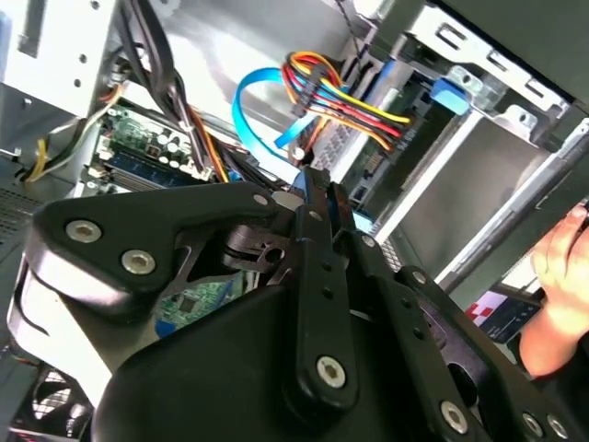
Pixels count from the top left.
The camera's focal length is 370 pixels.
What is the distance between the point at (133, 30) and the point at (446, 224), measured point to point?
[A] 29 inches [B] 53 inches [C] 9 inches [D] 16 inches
[C]

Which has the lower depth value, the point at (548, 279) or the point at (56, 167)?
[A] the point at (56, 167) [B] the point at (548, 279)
[A]

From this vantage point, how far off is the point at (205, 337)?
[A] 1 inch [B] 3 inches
[B]

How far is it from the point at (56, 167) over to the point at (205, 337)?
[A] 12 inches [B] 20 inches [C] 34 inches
[A]

